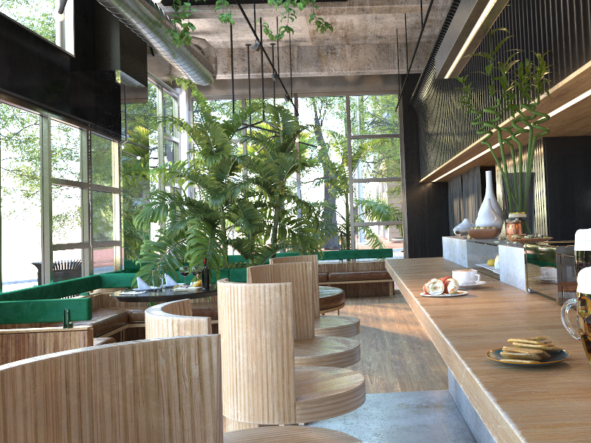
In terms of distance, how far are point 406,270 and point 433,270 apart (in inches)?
6.4

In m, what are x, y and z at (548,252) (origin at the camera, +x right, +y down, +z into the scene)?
(0.76, 0.10, 1.89)

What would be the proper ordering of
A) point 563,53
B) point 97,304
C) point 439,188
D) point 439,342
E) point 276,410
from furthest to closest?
point 439,188, point 97,304, point 563,53, point 276,410, point 439,342

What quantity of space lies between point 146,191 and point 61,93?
2.05 m

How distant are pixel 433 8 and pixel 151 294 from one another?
479 centimetres

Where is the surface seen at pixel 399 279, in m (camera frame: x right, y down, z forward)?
(0.48, 0.27, 3.03)

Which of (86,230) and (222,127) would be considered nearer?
(86,230)

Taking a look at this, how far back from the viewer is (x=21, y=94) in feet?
21.1

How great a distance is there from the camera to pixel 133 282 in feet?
25.4

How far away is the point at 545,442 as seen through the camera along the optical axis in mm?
727

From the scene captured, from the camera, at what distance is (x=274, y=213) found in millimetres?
8667

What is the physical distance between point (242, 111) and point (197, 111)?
3.58 m

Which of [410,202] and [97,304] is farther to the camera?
[410,202]

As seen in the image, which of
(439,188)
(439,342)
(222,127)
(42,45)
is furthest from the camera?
(439,188)

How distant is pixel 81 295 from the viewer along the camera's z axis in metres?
7.69

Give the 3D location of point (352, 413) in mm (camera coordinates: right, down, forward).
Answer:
(359, 1182, 4062)

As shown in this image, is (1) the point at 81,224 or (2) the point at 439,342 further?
(1) the point at 81,224

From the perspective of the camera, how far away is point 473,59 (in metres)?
6.11

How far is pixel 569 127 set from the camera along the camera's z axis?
500 centimetres

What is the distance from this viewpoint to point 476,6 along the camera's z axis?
116 inches

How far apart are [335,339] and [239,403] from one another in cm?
115

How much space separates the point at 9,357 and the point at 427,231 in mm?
8015

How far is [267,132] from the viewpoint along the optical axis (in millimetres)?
12236
